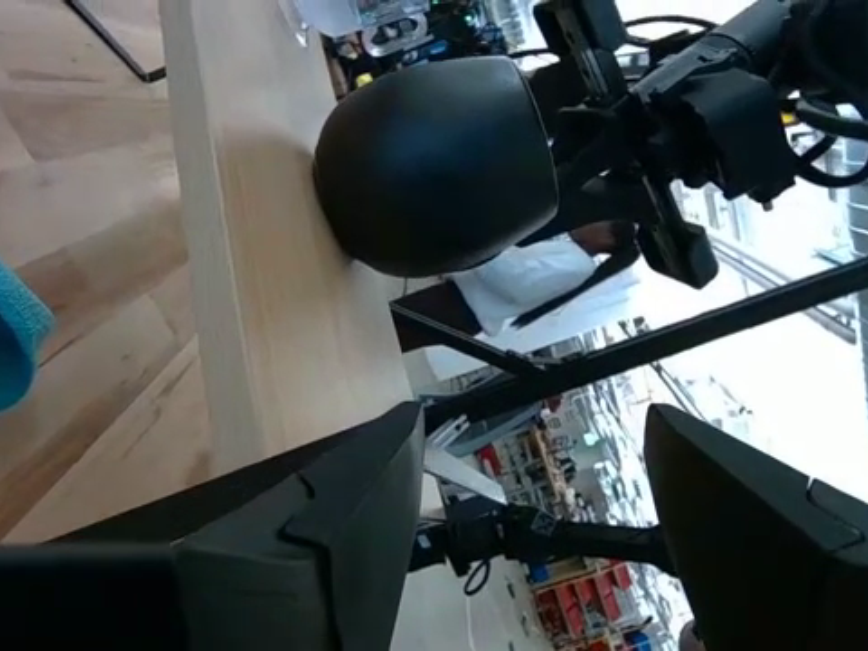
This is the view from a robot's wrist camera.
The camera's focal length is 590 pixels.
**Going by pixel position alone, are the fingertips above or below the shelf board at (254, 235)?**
below

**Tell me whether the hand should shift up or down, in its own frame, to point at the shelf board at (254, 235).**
up

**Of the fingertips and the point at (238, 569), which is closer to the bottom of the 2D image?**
the point at (238, 569)

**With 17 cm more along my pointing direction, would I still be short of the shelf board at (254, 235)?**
no

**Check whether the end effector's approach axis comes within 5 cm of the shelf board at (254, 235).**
no

